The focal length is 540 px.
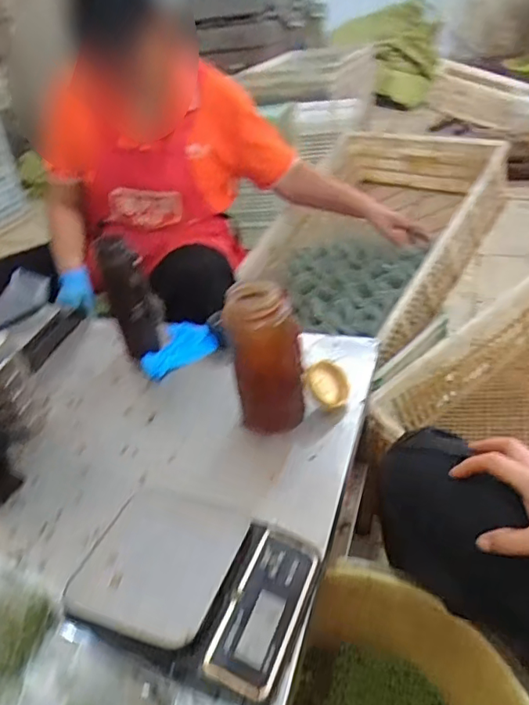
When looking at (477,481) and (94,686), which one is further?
(477,481)

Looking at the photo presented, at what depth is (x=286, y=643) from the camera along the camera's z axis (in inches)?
18.61

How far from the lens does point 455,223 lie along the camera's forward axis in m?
1.145

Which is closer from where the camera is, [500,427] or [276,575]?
[276,575]

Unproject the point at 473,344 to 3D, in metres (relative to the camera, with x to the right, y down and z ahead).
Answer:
(0.402, -0.016, 1.038)

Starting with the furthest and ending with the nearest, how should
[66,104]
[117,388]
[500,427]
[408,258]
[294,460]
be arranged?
[66,104] > [408,258] > [500,427] > [117,388] > [294,460]

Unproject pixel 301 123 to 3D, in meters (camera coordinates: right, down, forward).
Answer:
(0.136, -0.840, 1.969)

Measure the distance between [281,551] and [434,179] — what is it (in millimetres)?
1125

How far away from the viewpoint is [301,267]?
1.261 meters

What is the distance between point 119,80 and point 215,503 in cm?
94.3

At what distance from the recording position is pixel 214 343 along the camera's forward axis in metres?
0.865

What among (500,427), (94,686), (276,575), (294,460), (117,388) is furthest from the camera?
(500,427)

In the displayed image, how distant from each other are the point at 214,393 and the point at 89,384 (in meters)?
0.216

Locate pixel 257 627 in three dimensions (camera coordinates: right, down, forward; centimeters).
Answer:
(-0.7, 24.3, 47.6)

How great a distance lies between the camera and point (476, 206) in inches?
48.10

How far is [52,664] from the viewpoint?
437 mm

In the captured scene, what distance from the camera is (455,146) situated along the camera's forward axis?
1.234 metres

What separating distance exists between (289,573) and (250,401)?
24.8 centimetres

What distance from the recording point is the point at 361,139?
4.566ft

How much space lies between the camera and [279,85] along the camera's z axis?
2.388 m

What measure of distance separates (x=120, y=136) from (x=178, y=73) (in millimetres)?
271

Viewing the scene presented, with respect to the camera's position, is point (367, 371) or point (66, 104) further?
point (66, 104)

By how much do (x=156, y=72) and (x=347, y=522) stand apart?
909mm
